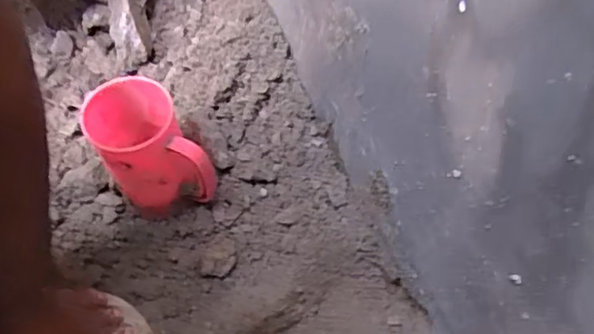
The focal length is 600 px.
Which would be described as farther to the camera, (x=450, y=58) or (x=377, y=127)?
(x=377, y=127)

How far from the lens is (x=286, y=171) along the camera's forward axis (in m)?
0.635

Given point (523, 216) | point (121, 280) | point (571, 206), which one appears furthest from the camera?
point (121, 280)

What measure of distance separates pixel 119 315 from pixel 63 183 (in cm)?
16.7

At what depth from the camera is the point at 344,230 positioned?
61.4cm

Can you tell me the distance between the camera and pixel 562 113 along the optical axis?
279mm

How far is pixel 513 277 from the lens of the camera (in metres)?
0.377

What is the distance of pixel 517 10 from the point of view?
10.89 inches

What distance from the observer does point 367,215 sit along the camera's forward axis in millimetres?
608

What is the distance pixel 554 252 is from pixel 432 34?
14.5cm

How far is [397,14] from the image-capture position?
0.393 m

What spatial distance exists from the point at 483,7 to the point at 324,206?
1.156ft

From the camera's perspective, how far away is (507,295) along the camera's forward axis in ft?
1.295

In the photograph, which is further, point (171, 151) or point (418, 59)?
point (171, 151)

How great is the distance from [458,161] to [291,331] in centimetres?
31.7

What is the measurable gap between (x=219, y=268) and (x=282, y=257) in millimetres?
65

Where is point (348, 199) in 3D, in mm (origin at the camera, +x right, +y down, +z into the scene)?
(53, 34, 620)

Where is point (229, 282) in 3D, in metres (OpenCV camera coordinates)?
(-0.067, 0.116, 0.594)

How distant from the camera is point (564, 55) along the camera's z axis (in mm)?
260

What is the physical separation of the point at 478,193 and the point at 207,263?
305 mm

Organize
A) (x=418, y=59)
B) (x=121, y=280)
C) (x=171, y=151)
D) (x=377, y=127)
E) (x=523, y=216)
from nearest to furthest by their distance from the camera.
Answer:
(x=523, y=216) → (x=418, y=59) → (x=377, y=127) → (x=171, y=151) → (x=121, y=280)

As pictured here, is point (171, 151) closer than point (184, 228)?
Yes

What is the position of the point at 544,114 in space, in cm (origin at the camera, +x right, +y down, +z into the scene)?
(12.0, -2.6, 29.0)
